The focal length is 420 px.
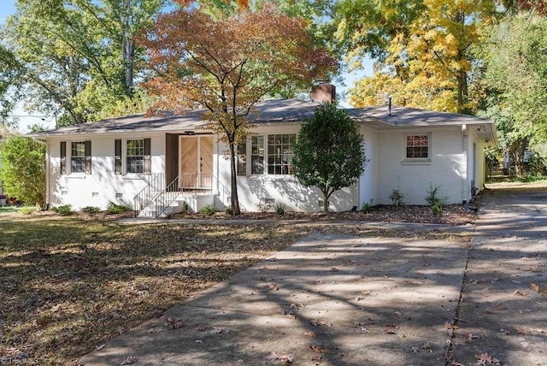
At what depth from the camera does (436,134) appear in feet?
45.2

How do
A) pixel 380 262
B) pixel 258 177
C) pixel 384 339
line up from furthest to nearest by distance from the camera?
pixel 258 177
pixel 380 262
pixel 384 339

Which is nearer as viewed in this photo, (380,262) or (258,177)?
(380,262)

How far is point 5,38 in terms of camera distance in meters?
27.1

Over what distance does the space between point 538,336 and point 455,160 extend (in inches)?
427

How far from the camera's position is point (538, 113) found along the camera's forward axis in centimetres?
1908

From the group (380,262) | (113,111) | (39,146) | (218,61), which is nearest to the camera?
(380,262)

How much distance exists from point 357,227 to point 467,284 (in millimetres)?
4691

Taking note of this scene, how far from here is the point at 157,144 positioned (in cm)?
1489

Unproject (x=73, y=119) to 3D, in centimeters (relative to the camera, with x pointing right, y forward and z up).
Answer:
(-1514, 3184, 481)

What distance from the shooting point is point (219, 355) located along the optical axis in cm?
331

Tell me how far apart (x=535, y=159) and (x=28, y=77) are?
115 feet

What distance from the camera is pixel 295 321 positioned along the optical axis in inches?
159

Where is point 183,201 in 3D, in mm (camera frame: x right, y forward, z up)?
(-2980, 13930, -607)

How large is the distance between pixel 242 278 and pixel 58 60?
101 feet

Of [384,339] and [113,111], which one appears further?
[113,111]

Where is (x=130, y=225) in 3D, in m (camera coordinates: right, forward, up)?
(-3.83, 11.27, -1.13)

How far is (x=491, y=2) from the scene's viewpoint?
69.6 feet

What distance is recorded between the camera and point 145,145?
49.7ft

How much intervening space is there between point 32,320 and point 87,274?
1.84 m

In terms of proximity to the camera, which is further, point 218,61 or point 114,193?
point 114,193

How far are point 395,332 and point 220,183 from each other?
10.9 m

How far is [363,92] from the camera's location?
2423 centimetres
